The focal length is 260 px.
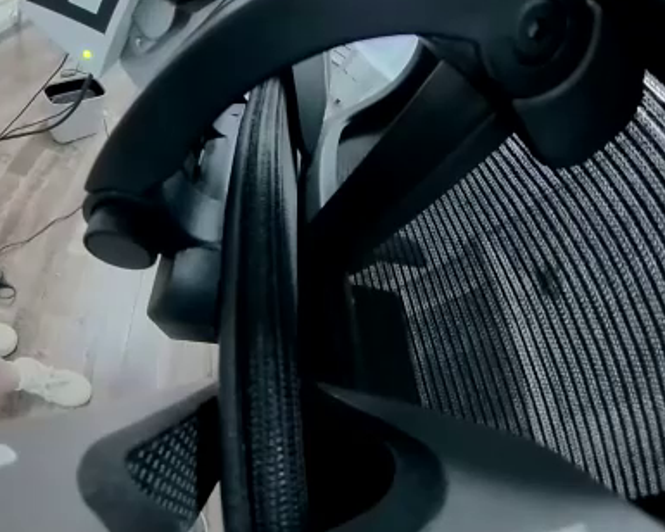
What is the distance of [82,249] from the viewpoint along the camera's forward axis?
712mm

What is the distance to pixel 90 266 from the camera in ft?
2.353

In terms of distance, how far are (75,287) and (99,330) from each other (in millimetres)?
190

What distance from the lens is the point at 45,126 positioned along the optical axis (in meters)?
0.699

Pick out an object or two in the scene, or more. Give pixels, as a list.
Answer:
- curved black headrest bar [375, 11]

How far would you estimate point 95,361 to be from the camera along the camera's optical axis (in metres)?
0.623

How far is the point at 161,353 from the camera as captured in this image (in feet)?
2.615

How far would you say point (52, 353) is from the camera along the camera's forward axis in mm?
526

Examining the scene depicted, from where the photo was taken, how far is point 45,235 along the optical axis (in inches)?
24.32

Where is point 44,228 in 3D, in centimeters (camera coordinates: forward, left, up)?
(61.9, 109.0, 13.9)

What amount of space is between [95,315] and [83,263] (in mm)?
216

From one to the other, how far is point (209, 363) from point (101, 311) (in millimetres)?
462

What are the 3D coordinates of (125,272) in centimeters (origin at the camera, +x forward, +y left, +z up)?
(81.2, 79.6, -3.0)

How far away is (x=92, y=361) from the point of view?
0.615 meters

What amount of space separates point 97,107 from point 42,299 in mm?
919
